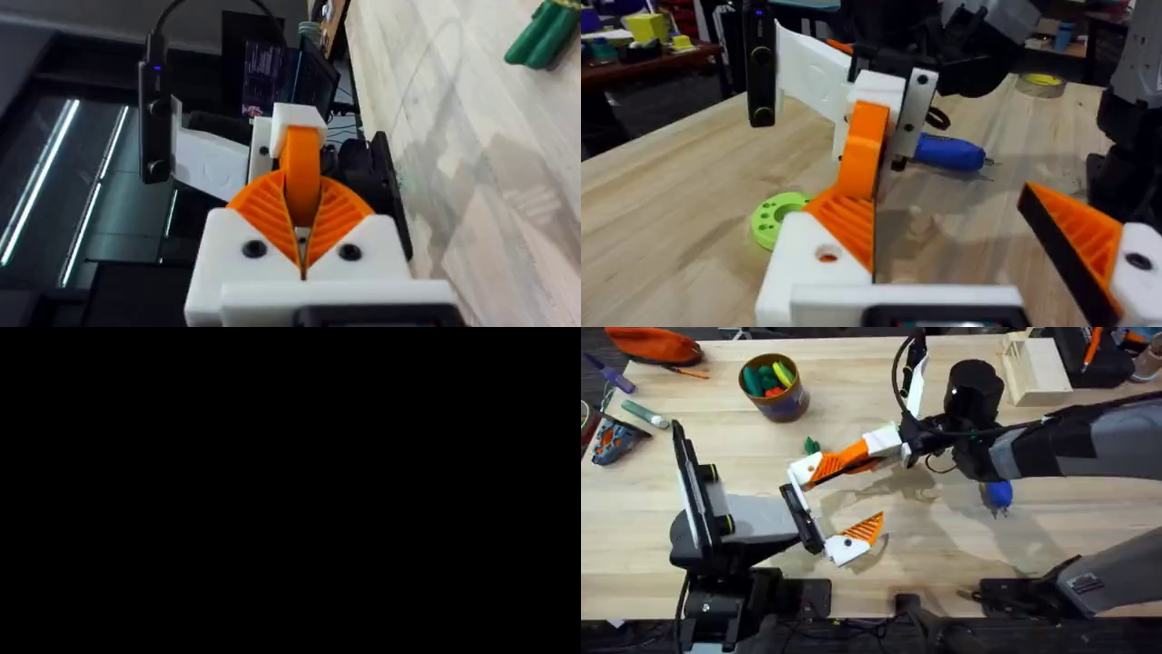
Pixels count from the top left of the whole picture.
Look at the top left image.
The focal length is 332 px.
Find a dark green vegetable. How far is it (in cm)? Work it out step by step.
Position in the image: (544, 37)
Edges: (530, 22), (565, 46)
Apparent size = √((565 - 530)² + (46 - 22)²) = 42 px
Physical size ≈ 2.8 cm
Distance = focal length · physical size / apparent size = 332 · 2.8 / 42 = 22.1 cm
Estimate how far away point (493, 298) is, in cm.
25.5
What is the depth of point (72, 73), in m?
3.05
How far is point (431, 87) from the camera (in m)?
0.38
